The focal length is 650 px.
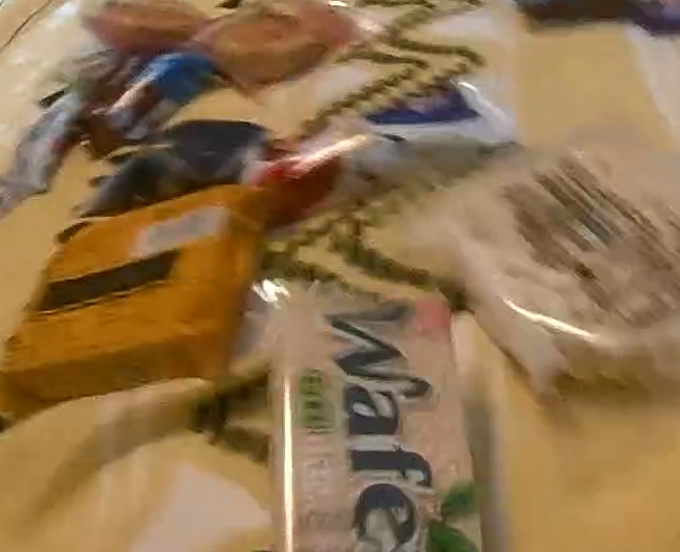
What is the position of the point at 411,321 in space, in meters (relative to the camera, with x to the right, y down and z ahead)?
(0.014, 0.009, 0.131)

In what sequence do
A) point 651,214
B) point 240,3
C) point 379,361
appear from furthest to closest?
1. point 240,3
2. point 651,214
3. point 379,361

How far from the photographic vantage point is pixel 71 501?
0.158 meters

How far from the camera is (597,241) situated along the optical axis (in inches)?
5.81

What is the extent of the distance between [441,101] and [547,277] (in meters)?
0.097

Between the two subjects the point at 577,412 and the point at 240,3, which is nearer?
the point at 577,412

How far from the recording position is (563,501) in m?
0.124

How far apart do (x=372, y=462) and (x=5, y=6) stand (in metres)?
0.689

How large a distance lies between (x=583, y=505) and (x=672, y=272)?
5.8 cm

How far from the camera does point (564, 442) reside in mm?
134

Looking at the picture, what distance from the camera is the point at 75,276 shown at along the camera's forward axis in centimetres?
20.6

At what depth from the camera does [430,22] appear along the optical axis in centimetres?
30.0

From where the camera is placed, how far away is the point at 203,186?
0.749 feet

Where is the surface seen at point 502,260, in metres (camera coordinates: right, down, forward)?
(0.039, -0.005, 0.153)

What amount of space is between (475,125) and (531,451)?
0.119 metres

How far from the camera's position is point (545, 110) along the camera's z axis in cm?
22.5

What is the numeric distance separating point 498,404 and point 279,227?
0.336 ft

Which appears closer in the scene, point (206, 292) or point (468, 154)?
point (206, 292)

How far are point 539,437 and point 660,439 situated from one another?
0.028 meters

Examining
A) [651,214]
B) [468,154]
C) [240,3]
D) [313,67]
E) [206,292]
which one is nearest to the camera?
[651,214]

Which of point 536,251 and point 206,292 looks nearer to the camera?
point 536,251

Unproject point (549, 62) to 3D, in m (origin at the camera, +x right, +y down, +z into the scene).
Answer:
(0.083, -0.092, 0.247)

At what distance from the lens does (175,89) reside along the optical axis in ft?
1.013
